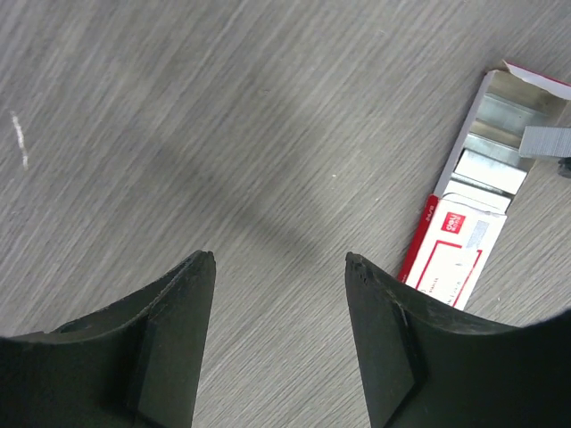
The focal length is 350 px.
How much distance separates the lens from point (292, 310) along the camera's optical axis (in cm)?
19.7

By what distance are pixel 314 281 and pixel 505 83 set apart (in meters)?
0.132

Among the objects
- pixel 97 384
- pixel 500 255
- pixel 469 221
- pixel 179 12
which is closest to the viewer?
pixel 97 384

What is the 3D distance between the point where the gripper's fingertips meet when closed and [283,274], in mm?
42

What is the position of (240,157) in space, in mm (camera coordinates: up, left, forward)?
(28, 22, 167)

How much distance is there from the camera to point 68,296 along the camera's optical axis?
0.185 m

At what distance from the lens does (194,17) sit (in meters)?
0.147

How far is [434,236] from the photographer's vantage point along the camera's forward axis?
0.175 metres

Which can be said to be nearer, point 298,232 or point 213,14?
point 213,14

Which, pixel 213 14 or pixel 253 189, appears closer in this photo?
pixel 213 14

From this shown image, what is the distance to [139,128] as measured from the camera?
16.0 centimetres

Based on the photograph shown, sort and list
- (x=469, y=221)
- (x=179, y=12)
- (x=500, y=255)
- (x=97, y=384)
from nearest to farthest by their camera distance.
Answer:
(x=97, y=384), (x=179, y=12), (x=469, y=221), (x=500, y=255)

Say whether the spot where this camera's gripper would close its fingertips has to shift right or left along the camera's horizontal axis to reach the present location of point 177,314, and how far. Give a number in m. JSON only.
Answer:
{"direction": "left", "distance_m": 0.027}

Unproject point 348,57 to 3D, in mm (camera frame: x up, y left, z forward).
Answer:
(71, -28, 156)

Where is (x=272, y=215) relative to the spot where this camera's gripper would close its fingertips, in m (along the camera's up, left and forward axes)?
(0.019, 0.004, 0.028)

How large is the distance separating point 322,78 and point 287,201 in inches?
2.36

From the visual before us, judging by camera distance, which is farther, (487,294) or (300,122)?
(487,294)

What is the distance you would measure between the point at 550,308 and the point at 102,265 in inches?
10.18

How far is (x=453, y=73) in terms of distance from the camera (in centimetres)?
16.1

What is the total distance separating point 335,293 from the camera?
195 mm

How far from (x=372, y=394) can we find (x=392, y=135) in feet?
0.378

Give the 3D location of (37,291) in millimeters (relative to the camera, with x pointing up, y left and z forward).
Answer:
(-40, 131, 182)

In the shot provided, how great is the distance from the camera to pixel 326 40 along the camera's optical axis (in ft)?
0.502

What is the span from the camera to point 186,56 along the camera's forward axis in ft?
0.496

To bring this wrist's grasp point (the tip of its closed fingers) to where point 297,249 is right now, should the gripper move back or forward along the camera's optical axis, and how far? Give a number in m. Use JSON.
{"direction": "forward", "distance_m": 0.036}

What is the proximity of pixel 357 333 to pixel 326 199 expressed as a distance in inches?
2.84
